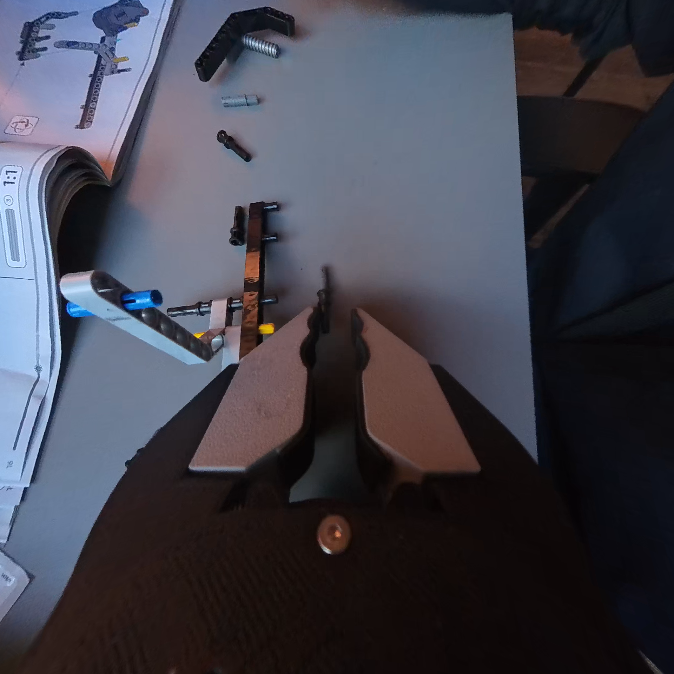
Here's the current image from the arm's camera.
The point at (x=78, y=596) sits 46mm from the camera.
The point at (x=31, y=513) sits 128mm from the camera.
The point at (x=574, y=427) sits 160mm from the camera.
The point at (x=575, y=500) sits 157mm from the camera.
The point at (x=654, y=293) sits 141mm from the camera.
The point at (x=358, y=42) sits 209mm from the camera.
